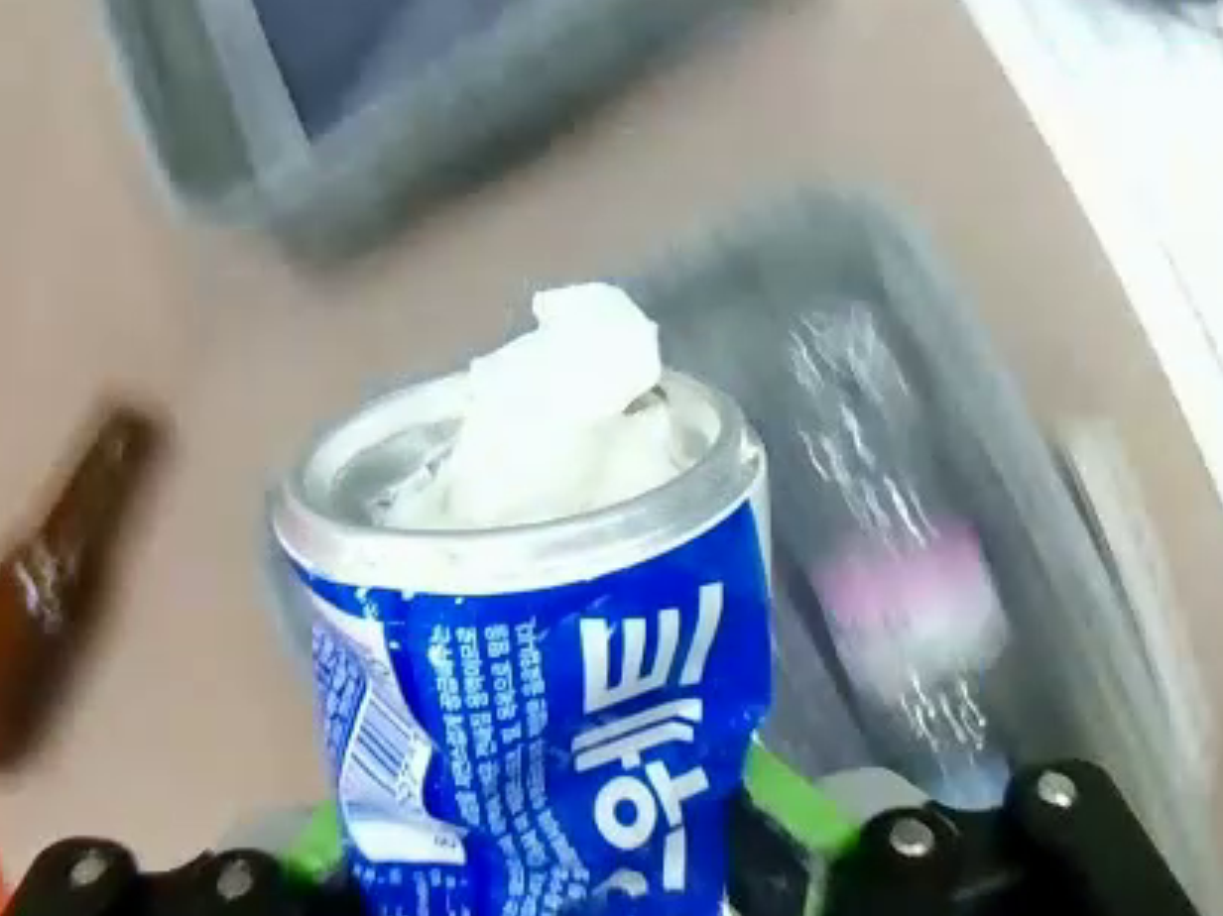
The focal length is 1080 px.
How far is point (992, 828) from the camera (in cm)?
10.4
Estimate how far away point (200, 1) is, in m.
0.459
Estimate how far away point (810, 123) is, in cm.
37.5
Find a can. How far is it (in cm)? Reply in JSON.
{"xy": [540, 688], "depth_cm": 10.4}
